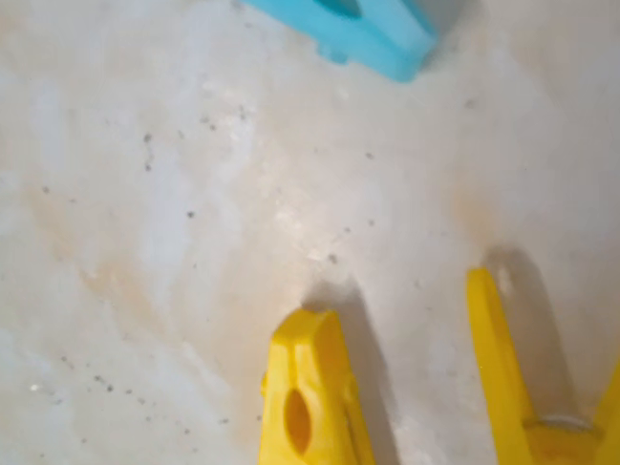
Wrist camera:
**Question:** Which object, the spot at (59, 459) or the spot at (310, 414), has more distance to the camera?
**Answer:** spot at (59, 459)

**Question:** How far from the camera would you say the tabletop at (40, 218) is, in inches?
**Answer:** 5.3

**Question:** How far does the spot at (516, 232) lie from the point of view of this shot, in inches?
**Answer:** 3.9

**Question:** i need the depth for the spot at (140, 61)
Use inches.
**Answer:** 4.6

